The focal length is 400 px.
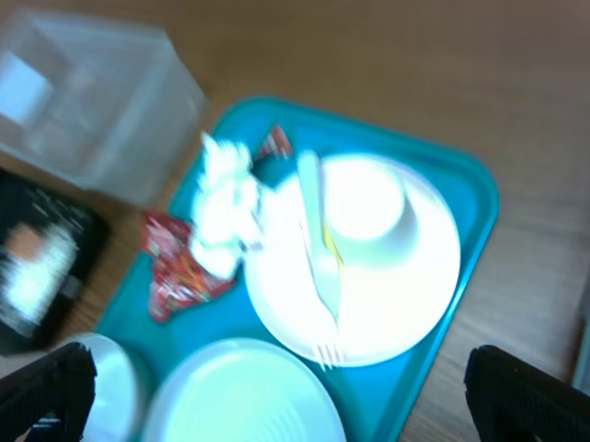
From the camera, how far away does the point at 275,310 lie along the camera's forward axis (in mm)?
360

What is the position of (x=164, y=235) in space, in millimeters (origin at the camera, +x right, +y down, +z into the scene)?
(-134, 14, 403)

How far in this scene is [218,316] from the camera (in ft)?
1.271

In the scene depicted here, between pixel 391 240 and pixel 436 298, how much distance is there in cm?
7.0

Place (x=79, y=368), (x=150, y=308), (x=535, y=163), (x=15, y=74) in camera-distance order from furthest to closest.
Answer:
(x=15, y=74), (x=150, y=308), (x=535, y=163), (x=79, y=368)

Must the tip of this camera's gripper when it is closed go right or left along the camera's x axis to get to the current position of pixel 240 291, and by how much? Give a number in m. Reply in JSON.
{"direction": "left", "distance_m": 0.050}

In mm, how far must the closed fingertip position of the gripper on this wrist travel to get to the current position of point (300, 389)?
266

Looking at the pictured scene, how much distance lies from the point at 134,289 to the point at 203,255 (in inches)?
4.49

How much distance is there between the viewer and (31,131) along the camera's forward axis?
596mm

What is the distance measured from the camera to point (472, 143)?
371 millimetres

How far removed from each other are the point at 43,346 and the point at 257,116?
1.186 ft

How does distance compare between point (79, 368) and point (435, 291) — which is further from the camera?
point (435, 291)

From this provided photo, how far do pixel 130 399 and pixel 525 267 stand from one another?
362mm

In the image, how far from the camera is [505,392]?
0.266 feet

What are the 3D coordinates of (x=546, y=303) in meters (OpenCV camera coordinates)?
(0.190, 0.063, 0.306)

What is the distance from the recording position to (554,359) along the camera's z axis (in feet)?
0.958

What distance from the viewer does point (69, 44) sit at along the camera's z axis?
21.98 inches

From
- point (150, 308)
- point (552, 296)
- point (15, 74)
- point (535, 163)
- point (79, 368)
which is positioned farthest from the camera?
point (15, 74)

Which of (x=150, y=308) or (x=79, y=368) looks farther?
(x=150, y=308)

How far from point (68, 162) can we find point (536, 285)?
584mm

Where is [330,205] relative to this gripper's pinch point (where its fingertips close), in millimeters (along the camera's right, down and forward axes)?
(30, -46, 202)

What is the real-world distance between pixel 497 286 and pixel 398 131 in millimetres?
171

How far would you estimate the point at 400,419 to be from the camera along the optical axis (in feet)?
0.983

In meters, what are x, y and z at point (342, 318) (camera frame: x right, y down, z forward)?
(0.040, 0.082, 0.338)

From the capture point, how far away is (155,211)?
0.468 m

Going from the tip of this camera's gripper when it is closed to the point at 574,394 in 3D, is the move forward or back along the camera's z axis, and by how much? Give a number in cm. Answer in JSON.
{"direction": "back", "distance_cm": 2.5}

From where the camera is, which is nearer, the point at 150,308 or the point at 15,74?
the point at 150,308
